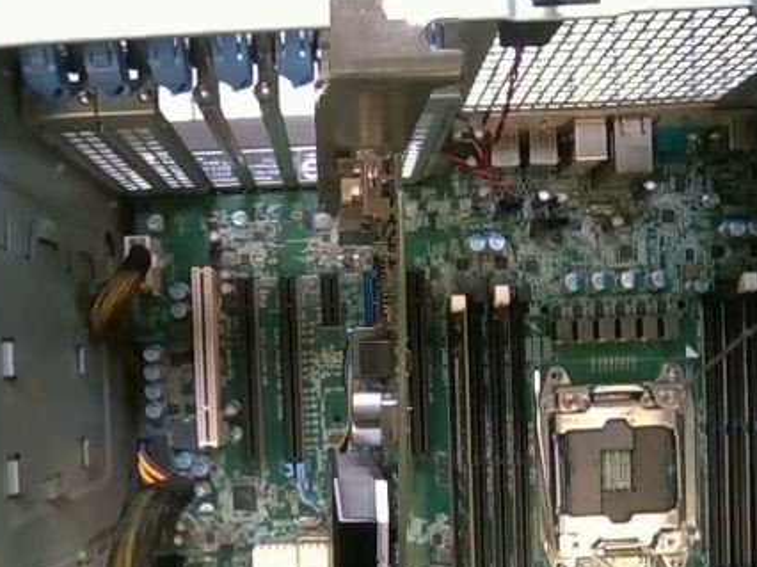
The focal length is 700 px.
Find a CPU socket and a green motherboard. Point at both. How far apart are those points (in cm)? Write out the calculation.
CPU socket: pixel (619, 441), depth ≈ 33.8 cm
Green motherboard: pixel (610, 263), depth ≈ 33.7 cm
Offset in the image plane ≈ 8.6 cm
Depth offset = 33.8 - 33.7 = 0.1 cm
Straight-line distance = sqrt(offset in the image plane^2 + depth offset^2) = sqrt(8.6^2 + 0.1^2) = 8.6 cm
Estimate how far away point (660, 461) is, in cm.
33.9
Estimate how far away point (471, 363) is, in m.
0.337
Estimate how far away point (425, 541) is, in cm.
34.5
